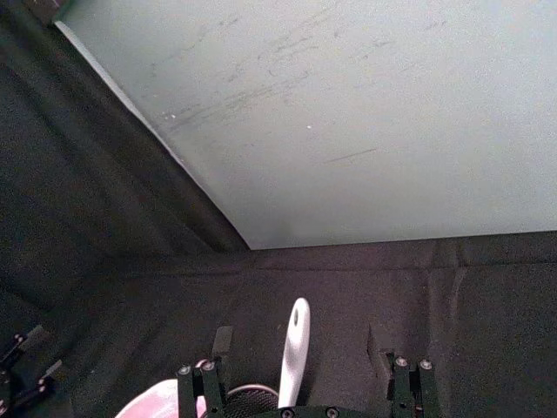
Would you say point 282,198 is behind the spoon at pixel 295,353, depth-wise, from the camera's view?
Yes

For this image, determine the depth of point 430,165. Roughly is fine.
Approximately 26 inches

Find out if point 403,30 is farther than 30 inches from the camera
No

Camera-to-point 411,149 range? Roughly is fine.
Approximately 26 inches

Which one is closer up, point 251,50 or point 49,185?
Point 251,50

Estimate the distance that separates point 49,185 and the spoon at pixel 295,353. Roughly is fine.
Approximately 34 inches

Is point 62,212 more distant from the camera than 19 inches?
Yes

